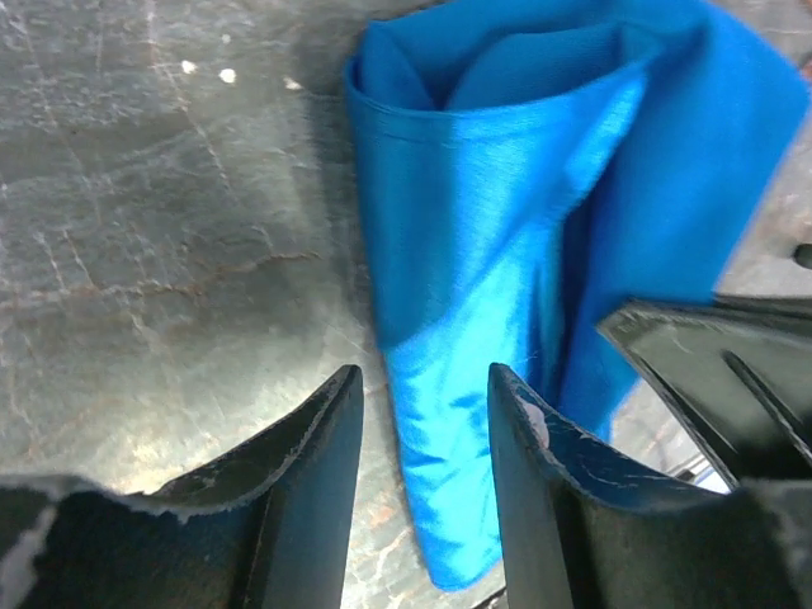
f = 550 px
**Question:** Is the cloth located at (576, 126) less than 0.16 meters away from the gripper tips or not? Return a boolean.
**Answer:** true

